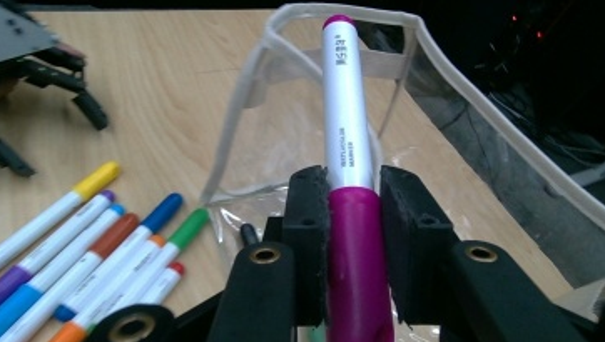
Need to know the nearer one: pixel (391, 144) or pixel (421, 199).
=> pixel (421, 199)
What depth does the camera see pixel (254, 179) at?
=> 40.5cm
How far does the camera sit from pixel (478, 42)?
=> 158.6cm
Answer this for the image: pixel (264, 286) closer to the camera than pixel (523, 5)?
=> yes
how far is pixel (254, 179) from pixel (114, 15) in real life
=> 33.9cm
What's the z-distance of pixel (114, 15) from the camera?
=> 52.8cm
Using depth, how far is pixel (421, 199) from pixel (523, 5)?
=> 198.1cm
